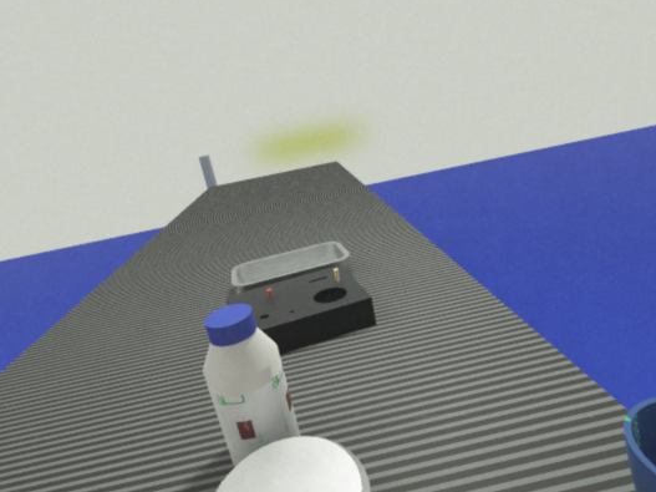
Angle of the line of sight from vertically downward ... 72 degrees
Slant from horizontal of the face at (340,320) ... 90 degrees
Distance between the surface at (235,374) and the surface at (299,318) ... 150 millimeters
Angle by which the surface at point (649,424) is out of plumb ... 8 degrees
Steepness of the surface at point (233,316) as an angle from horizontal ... 1 degree
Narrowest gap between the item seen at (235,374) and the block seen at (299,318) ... 86 millimeters
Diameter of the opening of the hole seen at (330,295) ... 36 millimeters
